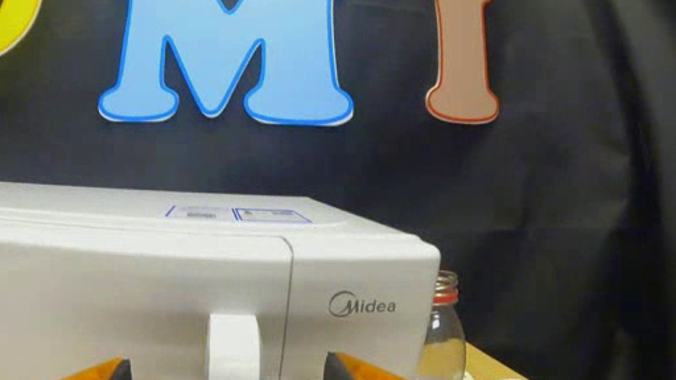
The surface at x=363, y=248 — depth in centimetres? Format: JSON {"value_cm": 18.3}
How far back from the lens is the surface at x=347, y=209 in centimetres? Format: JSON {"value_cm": 59.0}
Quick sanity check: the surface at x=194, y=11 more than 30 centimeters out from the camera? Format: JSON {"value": true}
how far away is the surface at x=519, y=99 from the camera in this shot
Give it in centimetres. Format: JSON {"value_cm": 66.1}
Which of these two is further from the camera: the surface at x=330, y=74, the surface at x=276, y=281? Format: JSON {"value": "surface at x=330, y=74"}
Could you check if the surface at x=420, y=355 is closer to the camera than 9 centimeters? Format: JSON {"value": false}
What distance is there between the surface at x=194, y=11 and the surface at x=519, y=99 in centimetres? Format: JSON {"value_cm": 52.4}
